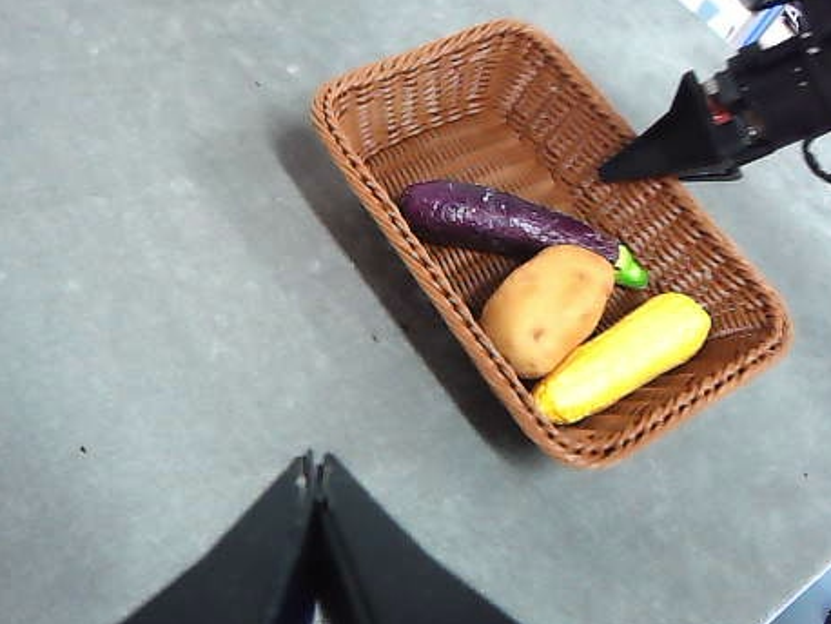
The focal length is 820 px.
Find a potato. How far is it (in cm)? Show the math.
Location: (548, 303)
Edges: (515, 270), (583, 338)
Apparent size = √((583 − 515)² + (338 − 270)²) = 96 px
Actual size ≈ 5.7 cm
Depth = focal length × actual size / apparent size = 820 × 5.7 / 96 = 48.7 cm
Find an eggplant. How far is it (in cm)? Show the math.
Location: (449, 213)
Edges: (400, 201), (632, 253)
Apparent size = √((632 − 400)² + (253 − 201)²) = 238 px
Actual size ≈ 16.2 cm
Depth = focal length × actual size / apparent size = 820 × 16.2 / 238 = 55.8 cm
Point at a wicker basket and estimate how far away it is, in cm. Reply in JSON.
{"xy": [485, 106], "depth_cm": 64.3}
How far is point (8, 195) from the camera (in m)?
0.50
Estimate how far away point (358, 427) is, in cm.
46.9
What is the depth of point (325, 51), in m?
0.69
